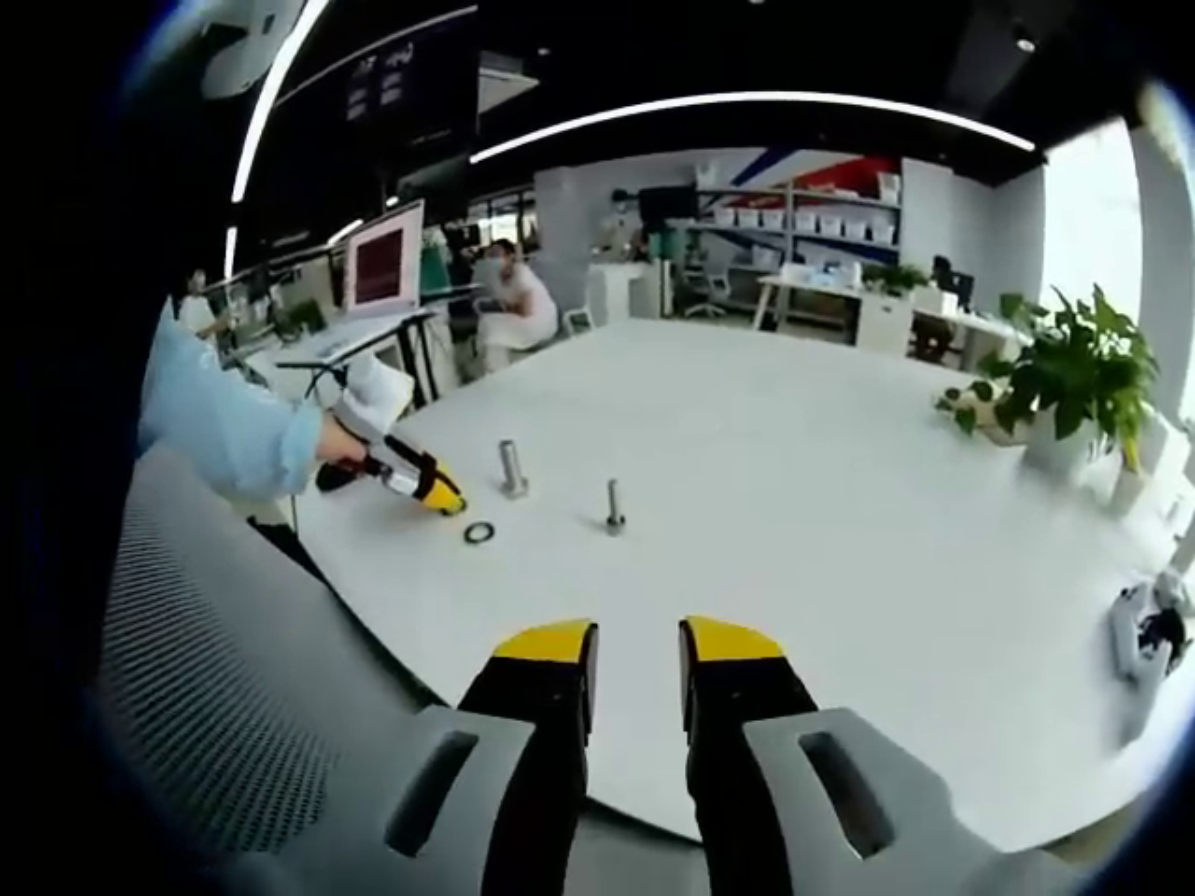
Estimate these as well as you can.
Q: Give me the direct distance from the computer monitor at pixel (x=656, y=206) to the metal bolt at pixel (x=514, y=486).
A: roughly 4.101 m
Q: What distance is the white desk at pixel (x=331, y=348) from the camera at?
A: roughly 0.583 m
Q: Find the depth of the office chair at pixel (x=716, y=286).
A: roughly 4.774 m
